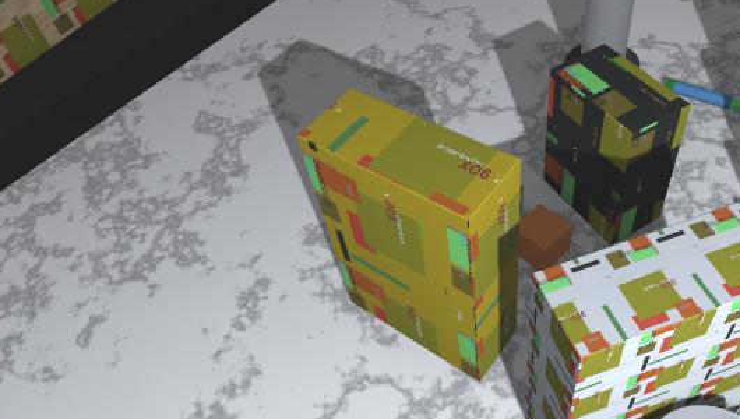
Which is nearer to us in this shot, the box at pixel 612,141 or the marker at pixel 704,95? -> Pretty sure it's the box.
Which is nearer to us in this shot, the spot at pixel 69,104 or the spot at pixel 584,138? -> Pretty sure it's the spot at pixel 584,138.
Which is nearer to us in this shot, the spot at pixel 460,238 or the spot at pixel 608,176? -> Pretty sure it's the spot at pixel 460,238.
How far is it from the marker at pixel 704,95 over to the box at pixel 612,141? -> My estimate is 257 millimetres.
